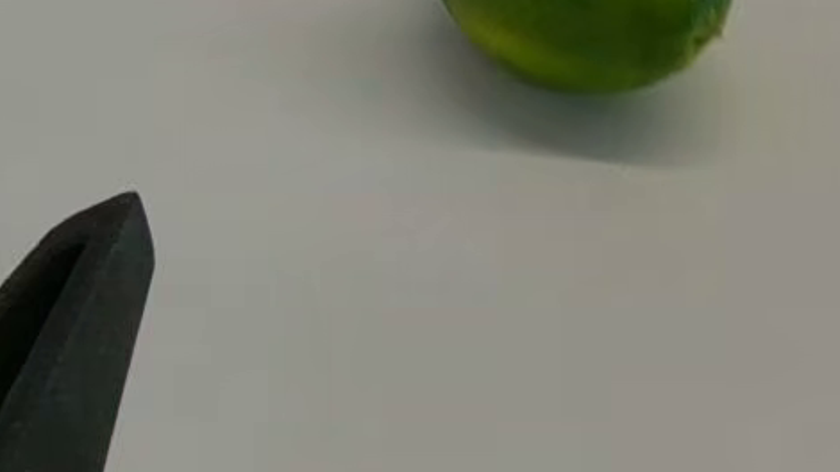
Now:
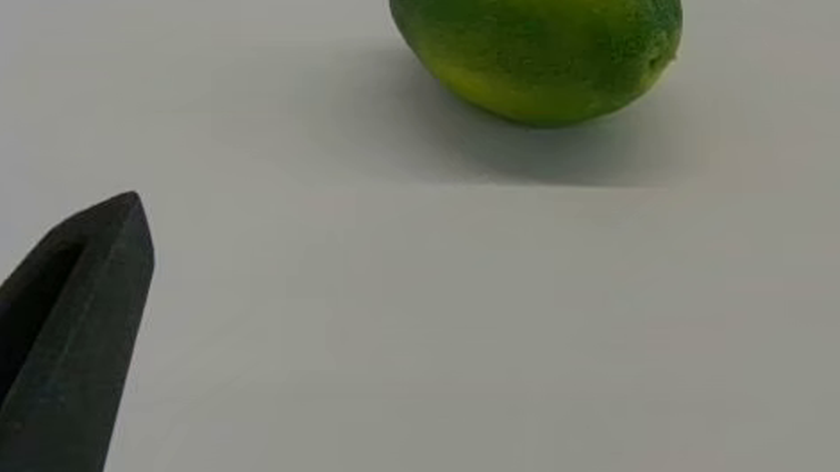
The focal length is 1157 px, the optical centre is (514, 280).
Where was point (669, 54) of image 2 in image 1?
[715, 32]
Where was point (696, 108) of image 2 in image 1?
[738, 84]
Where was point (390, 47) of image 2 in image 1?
out of view
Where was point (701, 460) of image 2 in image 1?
out of view
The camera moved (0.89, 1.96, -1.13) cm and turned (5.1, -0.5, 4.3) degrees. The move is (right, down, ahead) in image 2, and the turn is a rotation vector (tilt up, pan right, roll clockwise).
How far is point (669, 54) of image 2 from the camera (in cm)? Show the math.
In image 1: (715, 32)
Lens distortion: small
Corrected for the turn = (715, 32) rotated by (-5.1, 0.5, -4.3) degrees = (707, 123)
Shift in y = 123 − 54 = 69 px
Pixels from centre = 123 − 280 = -157 px
Depth = (focal length × move down − pixels from centre × move ahead) / shift = (1157 × 1.96 − (-157) × (-1.13)) / 69 = (2267.72 − 177.41) / 69 = 2090.31 / 69 = 30.3 cm
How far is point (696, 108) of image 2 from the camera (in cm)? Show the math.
In image 1: (738, 84)
Lens distortion: small
Corrected for the turn = (738, 84) rotated by (-5.1, 0.5, -4.3) degrees = (734, 172)
Shift in y = 172 − 108 = 64 px
Pixels from centre = 172 − 280 = -108 px
Depth = (focal length × move down − pixels from centre × move ahead) / shift = (1157 × 1.96 − (-108) × (-1.13)) / 64 = (2267.72 − 122.04) / 64 = 2145.68 / 64 = 33.5 cm
